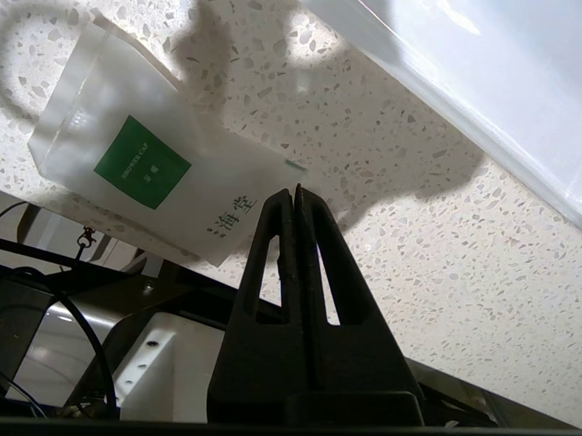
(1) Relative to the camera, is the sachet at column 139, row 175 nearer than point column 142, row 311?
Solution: Yes
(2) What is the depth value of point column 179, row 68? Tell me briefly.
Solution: Maybe 0.146 m.
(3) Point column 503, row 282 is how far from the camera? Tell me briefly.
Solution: Point column 503, row 282 sits about 0.248 m away.
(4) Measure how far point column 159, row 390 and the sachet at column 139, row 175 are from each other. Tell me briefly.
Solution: My estimate is 0.247 m.
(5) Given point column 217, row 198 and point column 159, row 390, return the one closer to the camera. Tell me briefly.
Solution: Looks like point column 217, row 198.
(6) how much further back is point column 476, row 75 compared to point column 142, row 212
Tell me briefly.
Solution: 0.156 m behind.
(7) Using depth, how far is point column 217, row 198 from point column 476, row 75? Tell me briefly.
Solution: I get 0.253 m.
